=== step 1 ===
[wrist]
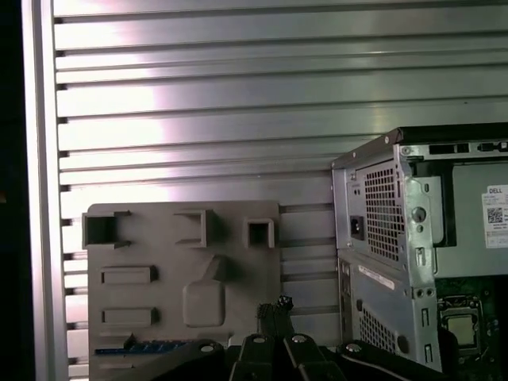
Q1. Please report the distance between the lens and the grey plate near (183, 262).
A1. 35.3 cm

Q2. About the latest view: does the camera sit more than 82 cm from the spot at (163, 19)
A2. No

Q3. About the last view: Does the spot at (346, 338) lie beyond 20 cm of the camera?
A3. Yes

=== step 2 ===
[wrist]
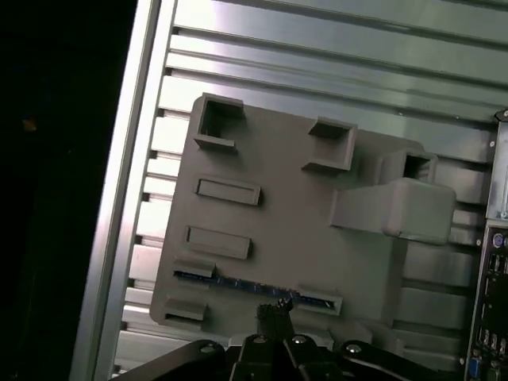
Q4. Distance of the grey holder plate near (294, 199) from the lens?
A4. 28.3 cm

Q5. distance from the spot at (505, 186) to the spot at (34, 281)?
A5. 124.9 cm

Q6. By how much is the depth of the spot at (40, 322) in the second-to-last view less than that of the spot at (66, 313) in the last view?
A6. 67.7 cm

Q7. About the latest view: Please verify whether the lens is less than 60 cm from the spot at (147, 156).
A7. Yes

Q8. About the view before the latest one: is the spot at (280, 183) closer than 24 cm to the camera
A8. No

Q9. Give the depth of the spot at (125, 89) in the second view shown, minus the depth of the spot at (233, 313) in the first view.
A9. -6.4 cm

